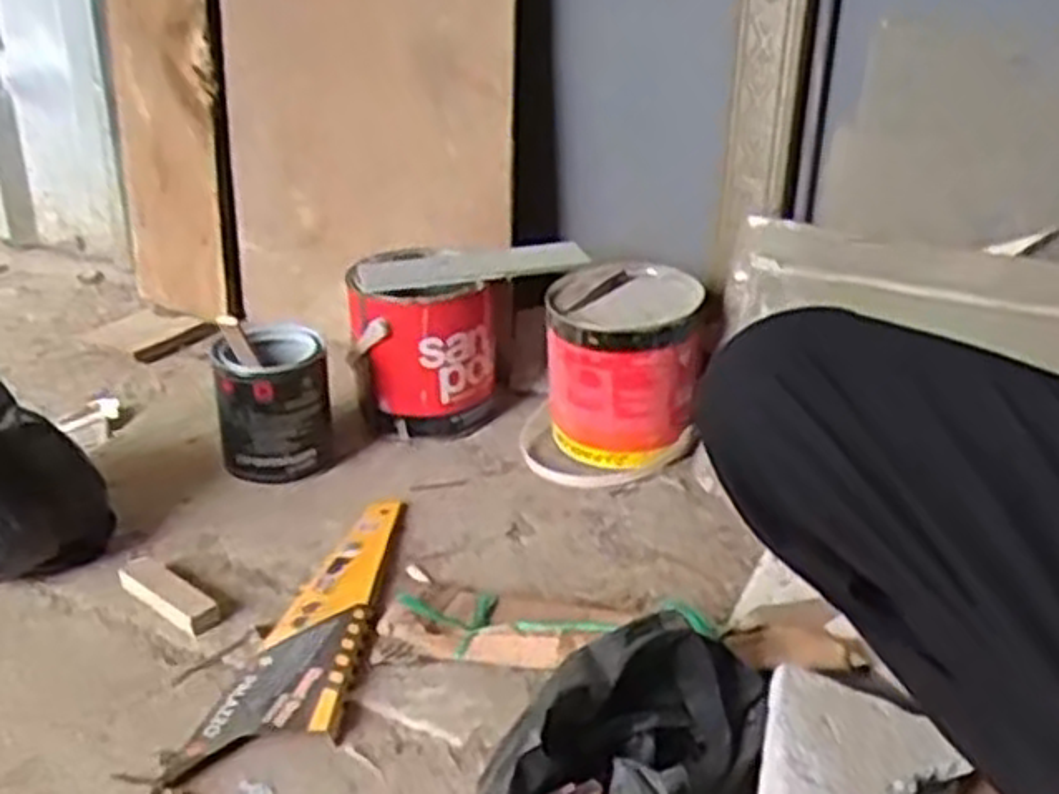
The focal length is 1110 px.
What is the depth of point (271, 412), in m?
1.03
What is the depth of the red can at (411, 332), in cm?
117.4
